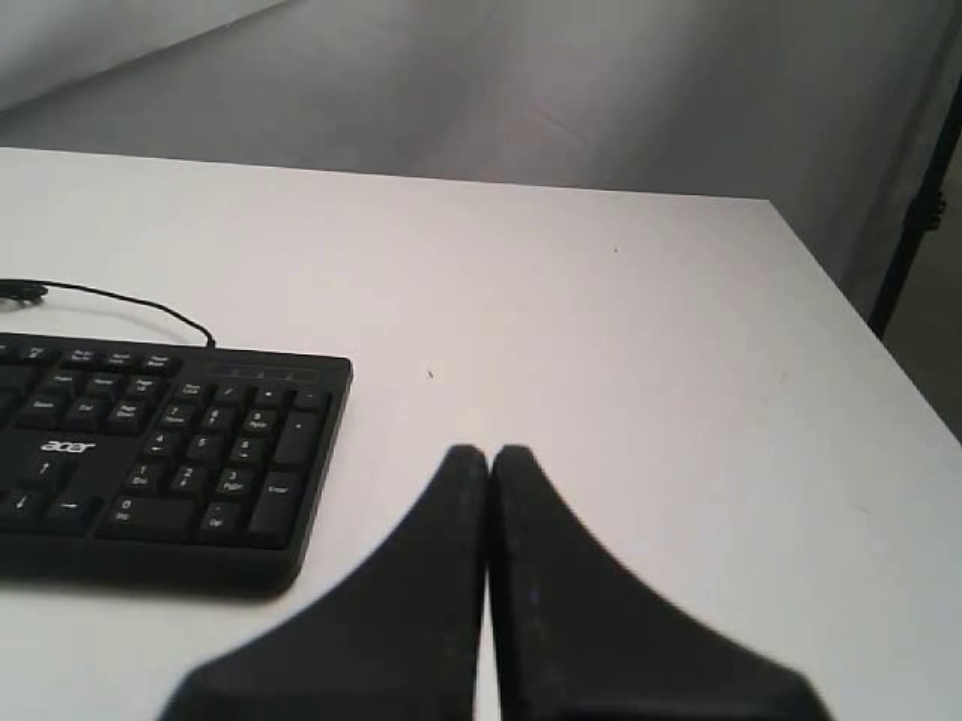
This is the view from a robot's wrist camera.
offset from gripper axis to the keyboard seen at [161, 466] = left 5.5 inches; down 3.8 inches
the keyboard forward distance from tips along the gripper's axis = 7.4 inches
